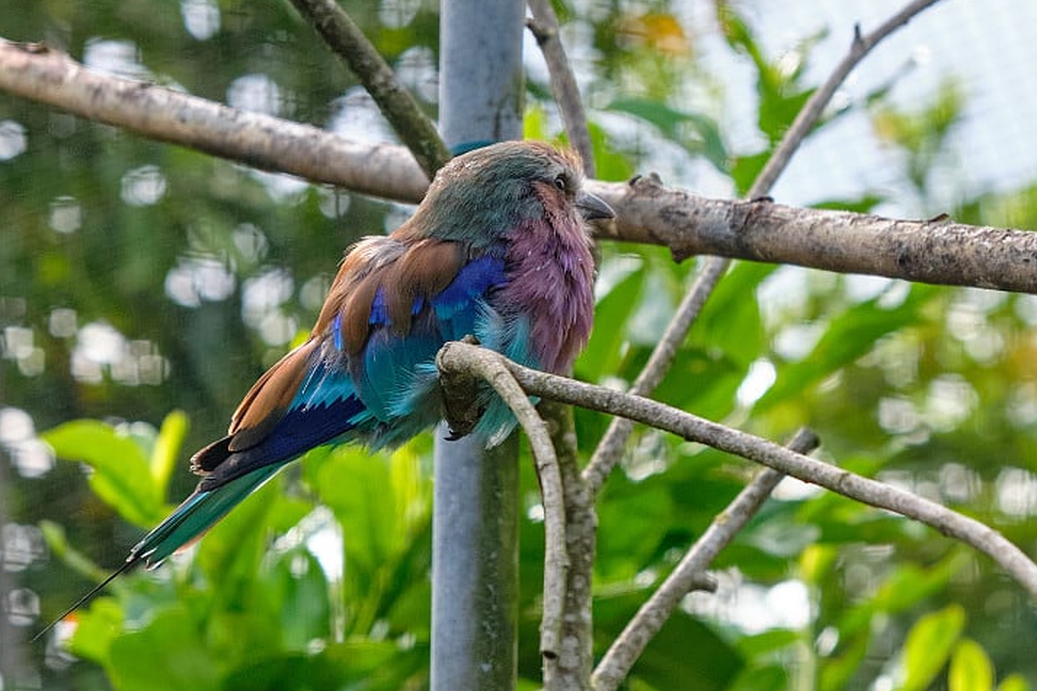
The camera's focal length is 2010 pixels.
Work out how far the lilac-breasted roller at (x=405, y=316) is from the camera's viewpoint.
~97.1 cm
How far away does point (x=418, y=285) sit from the point where this was shot?
~97.5 cm
Which is at a greater distance from the camera, point (x=243, y=573) or point (x=309, y=422)?
point (x=243, y=573)
Let me know the depth of point (x=396, y=607).
~123.5 cm
Give the 3D distance separating point (x=418, y=285) and the lilac-breasted roller at (x=405, y=316).
~1.7 cm
Roughly how far is point (x=243, y=573) from point (x=309, y=422) in the actual scene?
~30.7 cm
